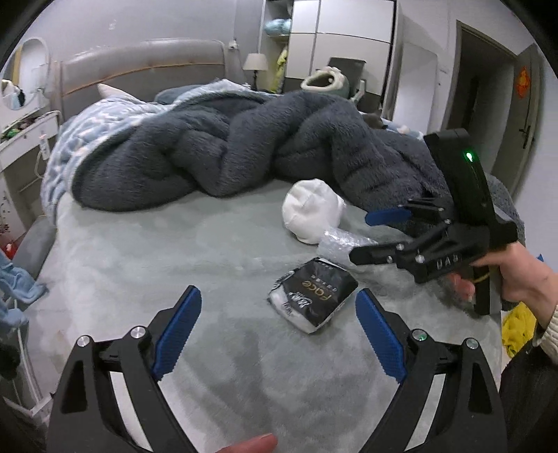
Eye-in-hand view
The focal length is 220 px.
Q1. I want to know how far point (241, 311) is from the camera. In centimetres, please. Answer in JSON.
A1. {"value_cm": 18.2}

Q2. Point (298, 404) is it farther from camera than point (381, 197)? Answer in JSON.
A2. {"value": false}

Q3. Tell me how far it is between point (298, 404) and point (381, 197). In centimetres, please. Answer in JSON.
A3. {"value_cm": 29.7}

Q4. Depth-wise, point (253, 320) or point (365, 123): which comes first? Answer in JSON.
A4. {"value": "point (253, 320)"}

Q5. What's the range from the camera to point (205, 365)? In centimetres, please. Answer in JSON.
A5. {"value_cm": 13.9}

